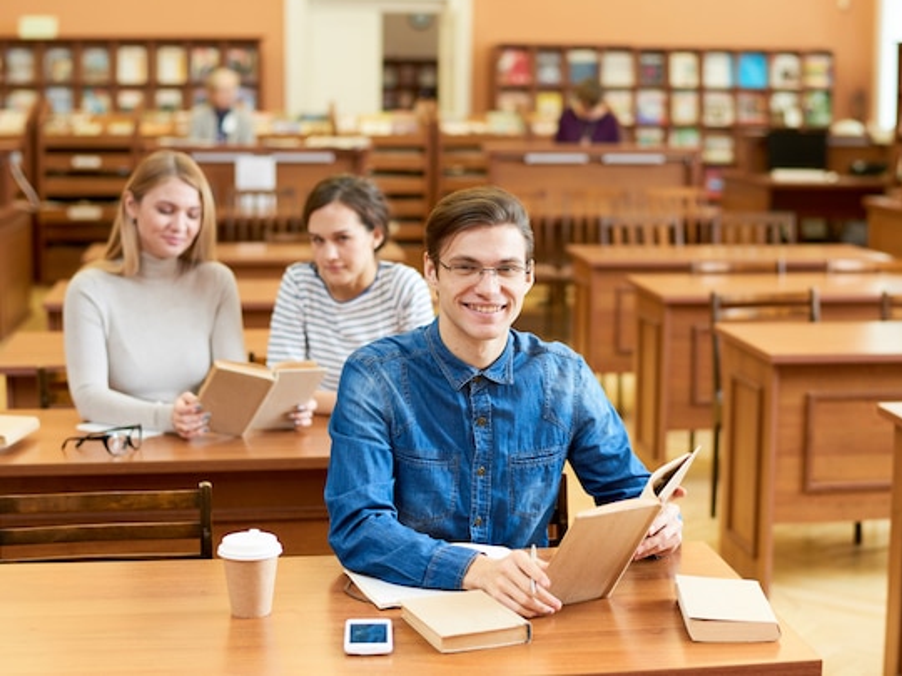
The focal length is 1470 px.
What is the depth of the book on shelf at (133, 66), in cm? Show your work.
Opposite edges: (131, 45), (131, 84)
True size ≈ 36.3 cm
Apparent size = 84 − 45 = 39 px
Depth = focal length × true size ÷ apparent size = 1470 × 36.3 ÷ 39 = 1368.2 cm
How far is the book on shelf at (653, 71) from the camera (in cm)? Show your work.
Opposite edges: (651, 52), (651, 85)
True size ≈ 33.5 cm
Apparent size = 85 − 52 = 33 px
Depth = focal length × true size ÷ apparent size = 1470 × 33.5 ÷ 33 = 1492.3 cm
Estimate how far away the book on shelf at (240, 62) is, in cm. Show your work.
Opposite edges: (242, 47), (242, 82)
True size ≈ 32.9 cm
Apparent size = 82 − 47 = 35 px
Depth = focal length × true size ÷ apparent size = 1470 × 32.9 ÷ 35 = 1381.8 cm
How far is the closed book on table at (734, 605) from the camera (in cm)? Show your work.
Opposite edges: (680, 611), (773, 611)
True size ≈ 12.7 cm
Apparent size = 773 − 680 = 93 px
Depth = focal length × true size ÷ apparent size = 1470 × 12.7 ÷ 93 = 200.7 cm
